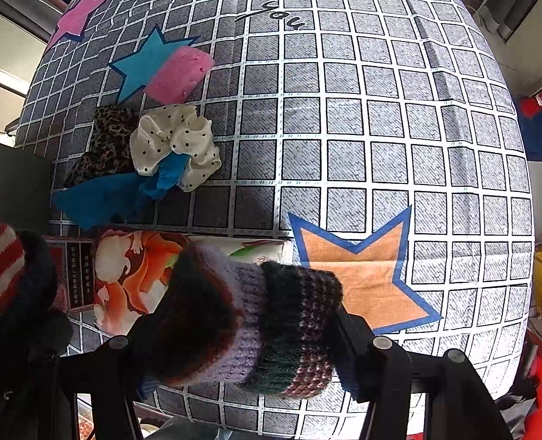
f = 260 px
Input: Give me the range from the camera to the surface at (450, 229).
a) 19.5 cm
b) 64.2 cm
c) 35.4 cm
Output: a)
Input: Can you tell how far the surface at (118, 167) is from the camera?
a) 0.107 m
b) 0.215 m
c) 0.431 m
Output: b)
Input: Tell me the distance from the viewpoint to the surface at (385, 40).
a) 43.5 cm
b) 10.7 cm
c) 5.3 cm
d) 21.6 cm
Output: d)
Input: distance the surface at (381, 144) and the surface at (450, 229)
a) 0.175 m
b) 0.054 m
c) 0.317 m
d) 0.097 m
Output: d)
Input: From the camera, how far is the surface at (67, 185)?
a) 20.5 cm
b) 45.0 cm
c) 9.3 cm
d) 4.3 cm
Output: a)
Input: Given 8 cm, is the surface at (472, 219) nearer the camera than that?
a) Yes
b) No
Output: b)
